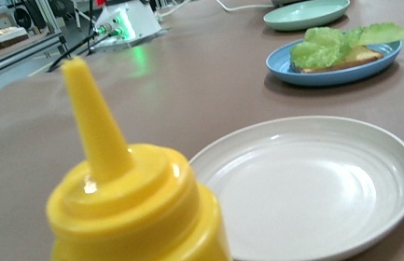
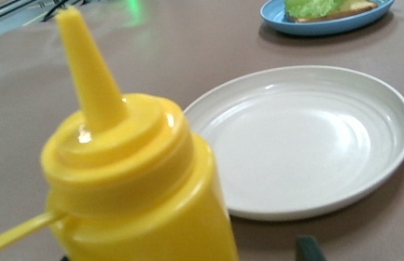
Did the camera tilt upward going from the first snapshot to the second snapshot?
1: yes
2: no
2
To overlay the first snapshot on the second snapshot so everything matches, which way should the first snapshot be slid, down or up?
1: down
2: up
2
